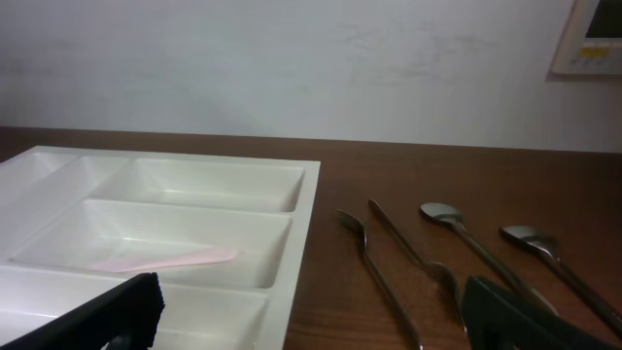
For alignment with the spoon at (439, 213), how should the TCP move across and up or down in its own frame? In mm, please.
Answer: 167 millimeters to the right, 143 millimeters down
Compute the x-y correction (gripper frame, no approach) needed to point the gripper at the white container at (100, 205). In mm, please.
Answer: 238 millimeters to the left, 110 millimeters down
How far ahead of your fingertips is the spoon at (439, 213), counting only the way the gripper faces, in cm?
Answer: 27.6 centimeters
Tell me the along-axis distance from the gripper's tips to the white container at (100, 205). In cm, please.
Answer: 23.5 centimeters
